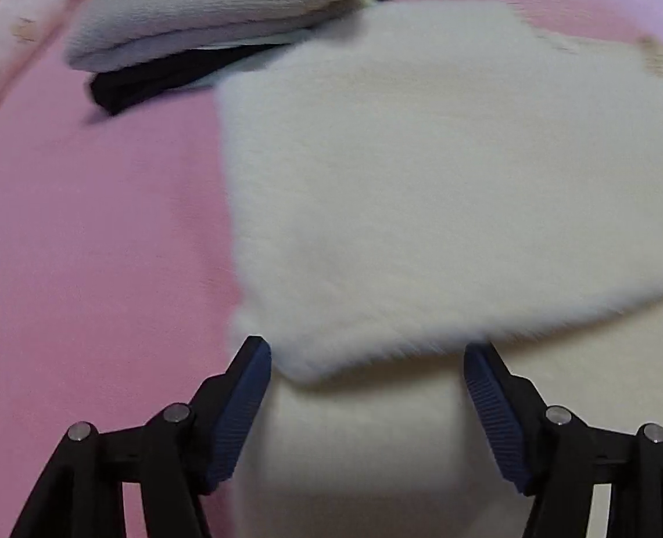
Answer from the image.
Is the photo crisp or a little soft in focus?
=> A little soft and blurry
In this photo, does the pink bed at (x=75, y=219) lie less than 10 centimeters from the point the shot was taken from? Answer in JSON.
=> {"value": false}
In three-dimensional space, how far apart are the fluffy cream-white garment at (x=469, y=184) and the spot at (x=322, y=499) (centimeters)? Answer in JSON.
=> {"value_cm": 12.8}
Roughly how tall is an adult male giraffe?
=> An adult male giraffe is roughly 5 to 5.5 metres tall.
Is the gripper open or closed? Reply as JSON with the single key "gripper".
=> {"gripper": "open"}
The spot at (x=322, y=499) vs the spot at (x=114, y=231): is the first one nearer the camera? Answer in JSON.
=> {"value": true}
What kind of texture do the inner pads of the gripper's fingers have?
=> The inner pads have fine parallel ridges.
